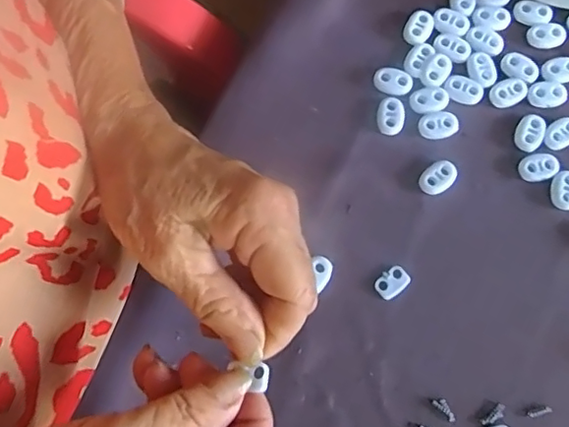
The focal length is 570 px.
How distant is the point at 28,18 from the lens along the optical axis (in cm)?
22.3

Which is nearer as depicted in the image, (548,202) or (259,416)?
(259,416)

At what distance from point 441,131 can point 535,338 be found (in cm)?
12.5

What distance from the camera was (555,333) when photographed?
303 mm

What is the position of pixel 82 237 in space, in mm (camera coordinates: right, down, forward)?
(-90, 11, 255)

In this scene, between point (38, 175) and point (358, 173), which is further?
point (358, 173)

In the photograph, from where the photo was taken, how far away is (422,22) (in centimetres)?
33.9

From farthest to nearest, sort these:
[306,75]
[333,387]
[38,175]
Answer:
[306,75] > [333,387] > [38,175]

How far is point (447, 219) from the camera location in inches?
12.52

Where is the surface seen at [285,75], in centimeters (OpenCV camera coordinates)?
(0.1, -8.2, 33.8)

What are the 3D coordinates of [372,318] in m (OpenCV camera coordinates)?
(0.047, 0.056, 0.303)

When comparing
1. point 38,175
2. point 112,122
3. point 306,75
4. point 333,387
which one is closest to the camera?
point 38,175

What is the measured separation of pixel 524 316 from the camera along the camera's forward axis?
0.306m

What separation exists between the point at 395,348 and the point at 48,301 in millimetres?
172

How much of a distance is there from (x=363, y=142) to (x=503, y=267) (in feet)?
0.344

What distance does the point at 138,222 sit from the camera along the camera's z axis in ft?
0.731

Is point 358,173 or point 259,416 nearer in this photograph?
point 259,416

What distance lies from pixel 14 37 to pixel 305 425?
21.7cm

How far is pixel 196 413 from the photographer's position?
21.2cm

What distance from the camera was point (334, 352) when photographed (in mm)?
299

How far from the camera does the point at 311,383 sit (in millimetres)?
295

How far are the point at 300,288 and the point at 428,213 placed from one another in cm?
12.5

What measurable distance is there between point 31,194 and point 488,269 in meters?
0.232
